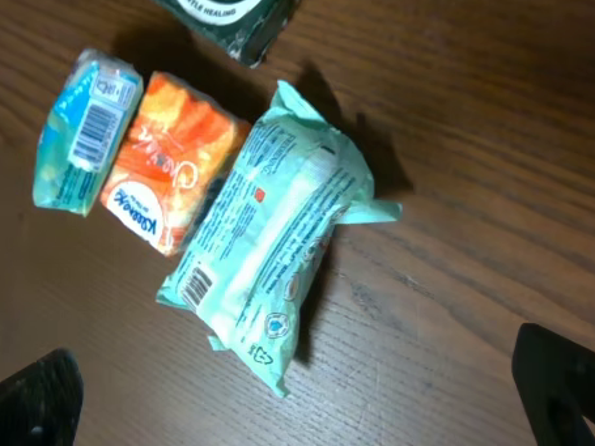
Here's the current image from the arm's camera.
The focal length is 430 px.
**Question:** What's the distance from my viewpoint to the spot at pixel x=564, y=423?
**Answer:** The depth is 8.4 centimetres.

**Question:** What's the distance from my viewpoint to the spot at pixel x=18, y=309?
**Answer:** The depth is 27.3 centimetres.

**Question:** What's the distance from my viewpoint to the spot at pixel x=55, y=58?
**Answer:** The depth is 24.7 centimetres.

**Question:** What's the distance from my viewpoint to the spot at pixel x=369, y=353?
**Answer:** The depth is 20.2 centimetres.

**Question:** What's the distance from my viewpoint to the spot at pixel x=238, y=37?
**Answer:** The depth is 18.5 centimetres.

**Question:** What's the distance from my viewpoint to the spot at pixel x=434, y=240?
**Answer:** The depth is 18.9 centimetres.

